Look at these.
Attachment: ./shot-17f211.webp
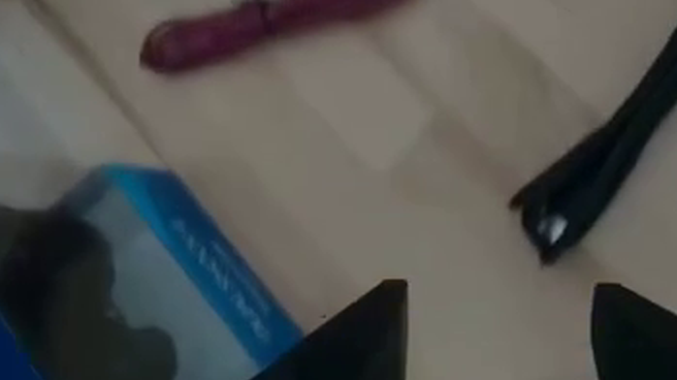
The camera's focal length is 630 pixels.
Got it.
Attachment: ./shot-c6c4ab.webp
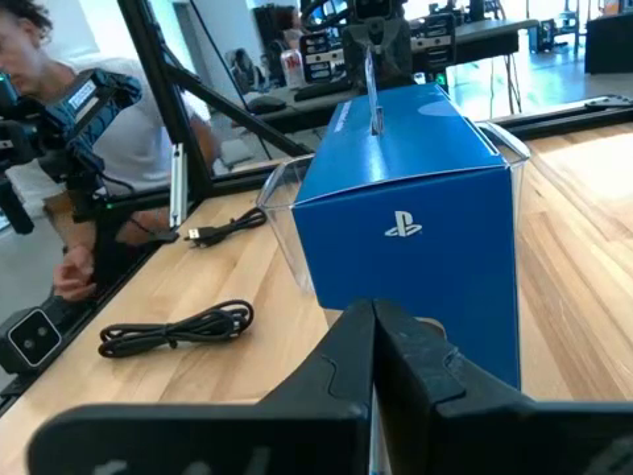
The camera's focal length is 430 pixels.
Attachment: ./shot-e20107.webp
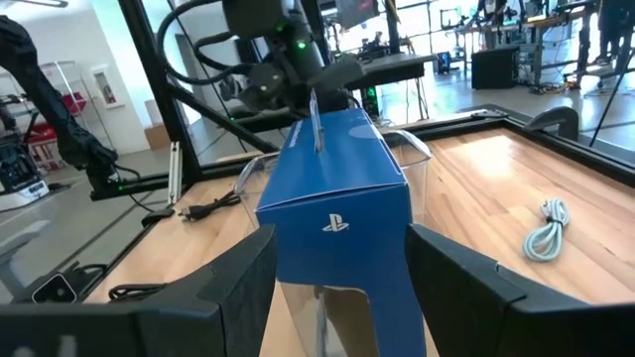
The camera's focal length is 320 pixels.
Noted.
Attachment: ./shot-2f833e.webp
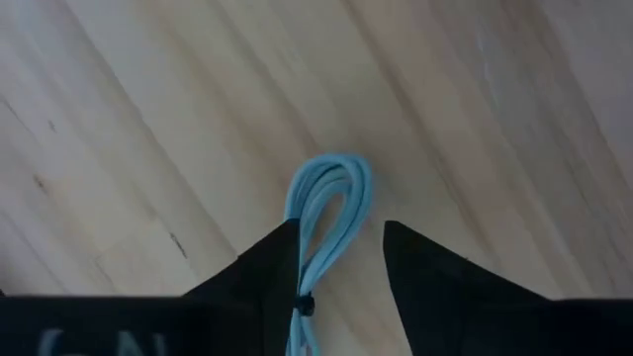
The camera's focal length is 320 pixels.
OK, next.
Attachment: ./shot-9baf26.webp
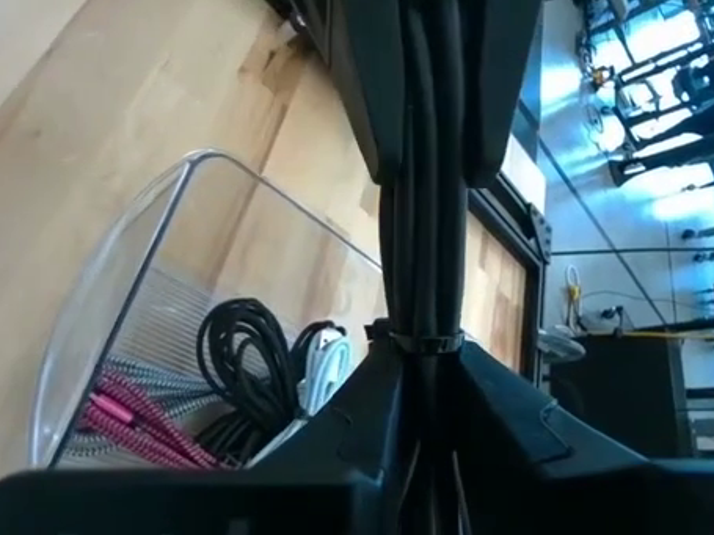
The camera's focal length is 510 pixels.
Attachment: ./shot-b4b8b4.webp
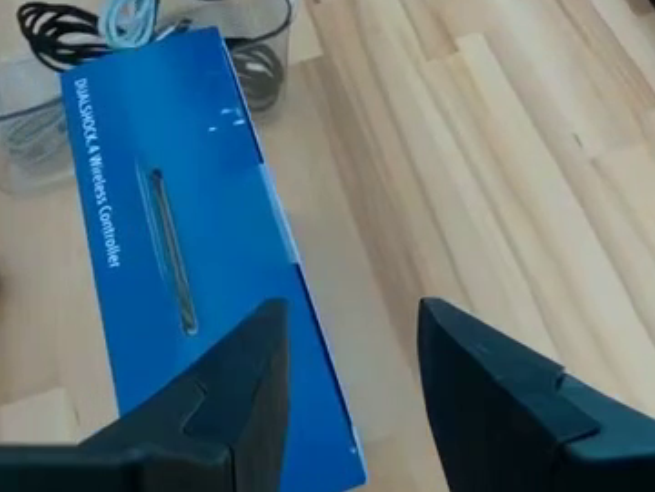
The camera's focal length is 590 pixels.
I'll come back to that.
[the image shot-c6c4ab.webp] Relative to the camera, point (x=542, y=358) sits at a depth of 0.279 m.
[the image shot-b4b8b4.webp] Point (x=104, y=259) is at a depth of 0.189 m.
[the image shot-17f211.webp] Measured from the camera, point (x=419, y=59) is 0.315 m away.
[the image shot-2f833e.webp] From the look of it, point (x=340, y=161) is 0.116 m from the camera.
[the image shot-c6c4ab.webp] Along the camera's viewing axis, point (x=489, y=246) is 0.125 m out.
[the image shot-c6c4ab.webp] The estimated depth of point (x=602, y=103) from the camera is 0.672 m.
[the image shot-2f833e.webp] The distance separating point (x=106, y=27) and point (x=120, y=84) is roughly 0.022 m.
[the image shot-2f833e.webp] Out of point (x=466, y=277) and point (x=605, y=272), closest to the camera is point (x=466, y=277).
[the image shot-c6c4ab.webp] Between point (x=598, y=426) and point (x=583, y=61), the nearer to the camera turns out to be point (x=598, y=426).
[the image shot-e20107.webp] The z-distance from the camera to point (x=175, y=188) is 0.690 m.
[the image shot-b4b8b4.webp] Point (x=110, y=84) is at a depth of 0.212 m.
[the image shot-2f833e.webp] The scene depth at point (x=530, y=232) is 0.116 m.
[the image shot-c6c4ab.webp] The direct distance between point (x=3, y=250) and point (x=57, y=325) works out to 3.785 m.
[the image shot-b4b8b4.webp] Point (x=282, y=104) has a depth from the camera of 0.419 m.
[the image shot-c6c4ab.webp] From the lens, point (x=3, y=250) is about 3.511 m away.
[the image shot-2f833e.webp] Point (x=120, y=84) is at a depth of 0.128 m.
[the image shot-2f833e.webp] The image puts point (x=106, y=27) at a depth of 0.124 m.
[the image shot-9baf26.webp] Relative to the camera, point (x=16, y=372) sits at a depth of 0.235 m.
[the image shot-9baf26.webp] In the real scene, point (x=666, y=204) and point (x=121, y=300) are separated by 4.813 m, point to point.
